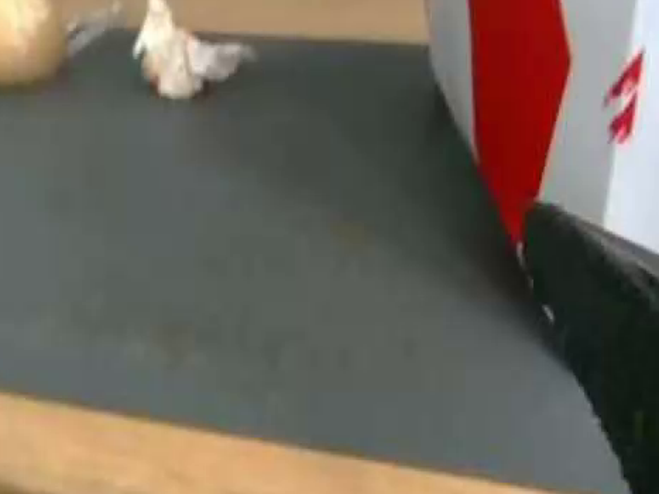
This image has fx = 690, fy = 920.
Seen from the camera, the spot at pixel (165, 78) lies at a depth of 45.6 cm.
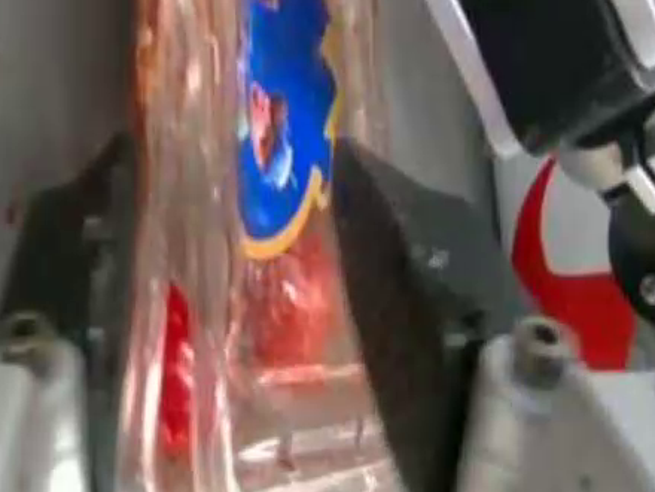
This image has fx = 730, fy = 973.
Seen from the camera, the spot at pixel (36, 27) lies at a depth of 13.6 cm.
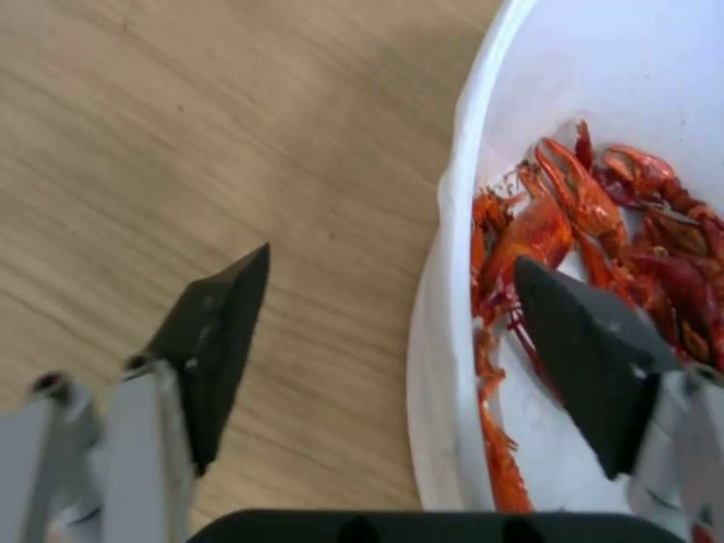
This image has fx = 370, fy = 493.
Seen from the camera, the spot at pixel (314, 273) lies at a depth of 18.0 cm.
